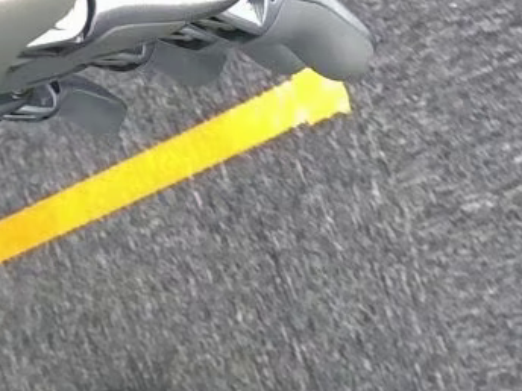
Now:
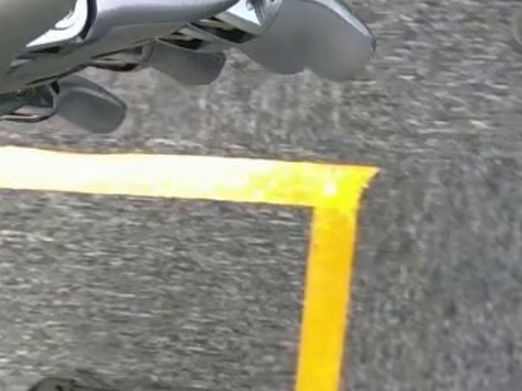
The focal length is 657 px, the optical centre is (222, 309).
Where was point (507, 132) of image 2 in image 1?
out of view
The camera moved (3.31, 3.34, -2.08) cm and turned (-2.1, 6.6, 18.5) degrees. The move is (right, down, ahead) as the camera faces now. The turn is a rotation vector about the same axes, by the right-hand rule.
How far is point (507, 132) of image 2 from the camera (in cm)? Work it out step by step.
In image 1: out of view, so can't triangulate
Depth ≈ 63.8 cm
